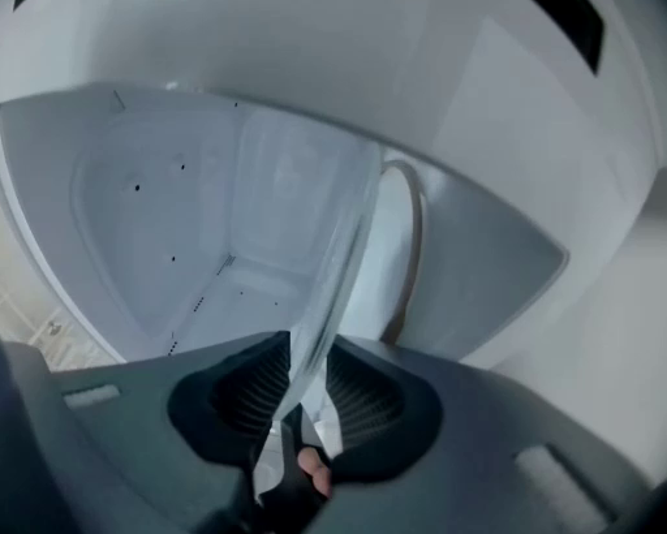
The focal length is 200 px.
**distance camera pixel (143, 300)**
15 cm

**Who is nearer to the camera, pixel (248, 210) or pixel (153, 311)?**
Pixel (153, 311)

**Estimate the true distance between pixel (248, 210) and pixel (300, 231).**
9 cm

